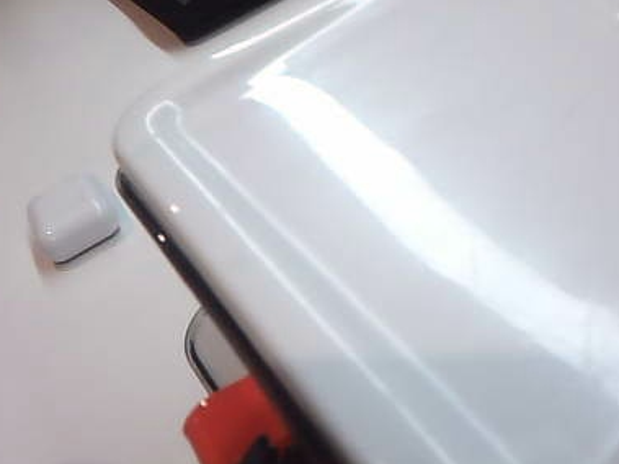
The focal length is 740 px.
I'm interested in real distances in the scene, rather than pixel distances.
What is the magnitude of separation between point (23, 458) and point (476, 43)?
0.840 feet

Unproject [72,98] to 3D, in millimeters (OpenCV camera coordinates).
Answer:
(-173, -98, 549)

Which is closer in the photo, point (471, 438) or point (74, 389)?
point (471, 438)

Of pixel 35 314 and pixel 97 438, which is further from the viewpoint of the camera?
pixel 35 314

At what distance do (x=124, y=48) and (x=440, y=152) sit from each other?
50.5cm

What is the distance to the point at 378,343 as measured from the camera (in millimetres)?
101

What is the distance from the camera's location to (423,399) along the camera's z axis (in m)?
0.09

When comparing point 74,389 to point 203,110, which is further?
point 74,389

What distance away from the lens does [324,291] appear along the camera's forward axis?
0.362ft

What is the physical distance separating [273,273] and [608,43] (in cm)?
8.1

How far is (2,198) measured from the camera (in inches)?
18.61

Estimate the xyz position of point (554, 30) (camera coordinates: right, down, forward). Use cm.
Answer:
(5.0, -4.1, 14.7)

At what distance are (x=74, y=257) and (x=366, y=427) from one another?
1.103 feet

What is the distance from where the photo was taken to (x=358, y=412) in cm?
9.4

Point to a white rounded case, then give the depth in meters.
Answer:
(74, 219), 0.393 meters

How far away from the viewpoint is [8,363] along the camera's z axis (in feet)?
1.17

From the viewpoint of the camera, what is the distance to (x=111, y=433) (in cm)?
30.7

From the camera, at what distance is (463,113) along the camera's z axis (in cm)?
13.5
